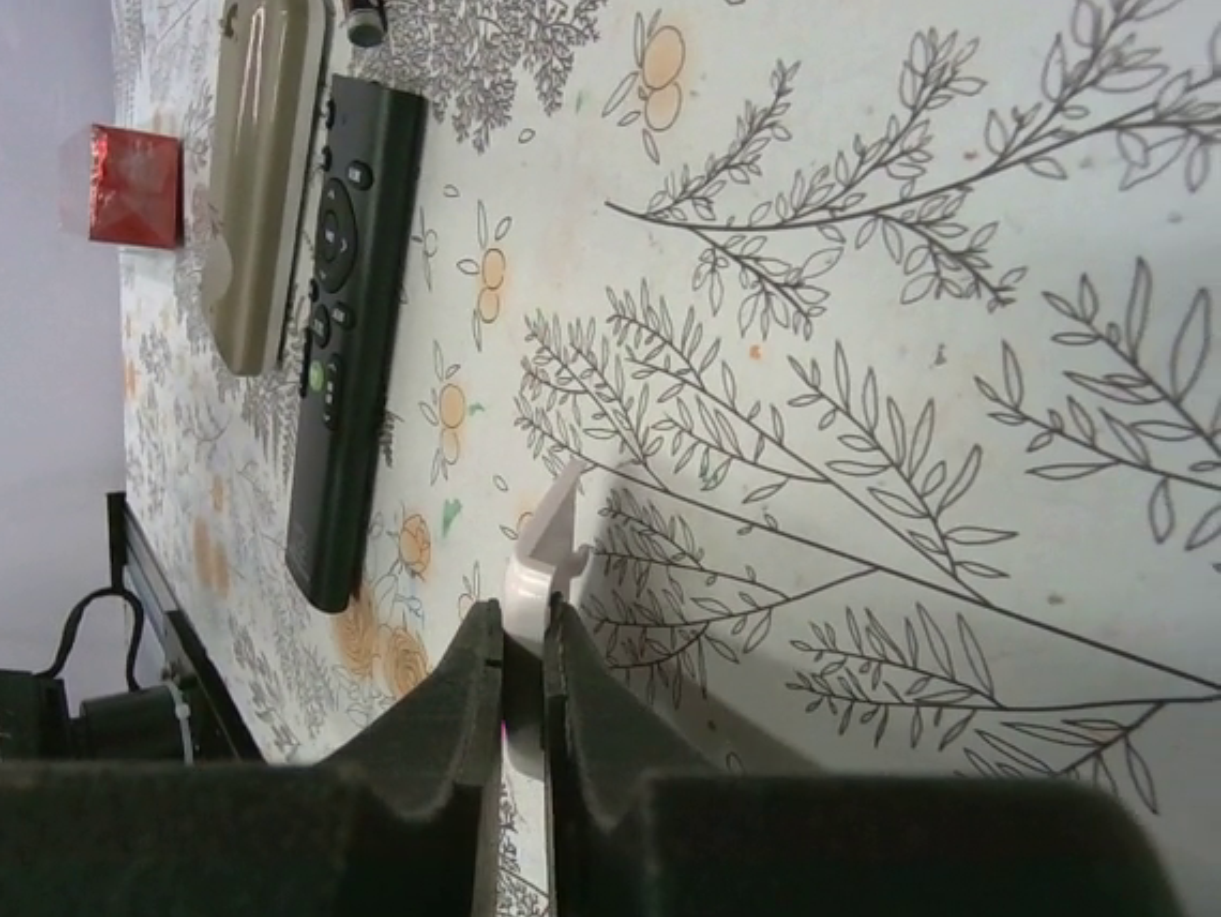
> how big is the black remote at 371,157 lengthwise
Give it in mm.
146
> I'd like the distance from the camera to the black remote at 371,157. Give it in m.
0.206
